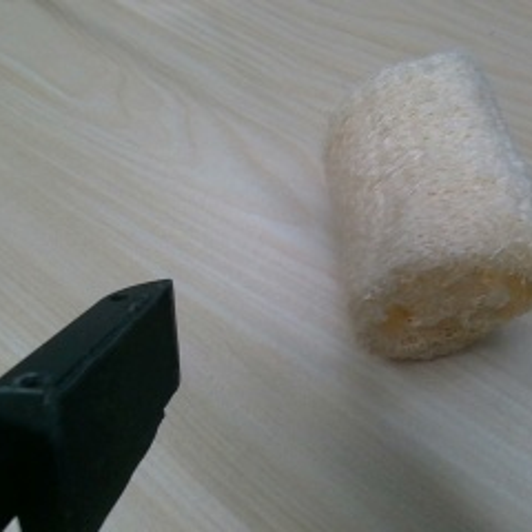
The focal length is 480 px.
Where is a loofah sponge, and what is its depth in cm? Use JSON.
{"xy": [457, 253], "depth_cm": 11.3}
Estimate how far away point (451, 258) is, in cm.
11.4
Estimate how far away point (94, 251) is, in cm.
18.0
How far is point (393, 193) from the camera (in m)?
0.127
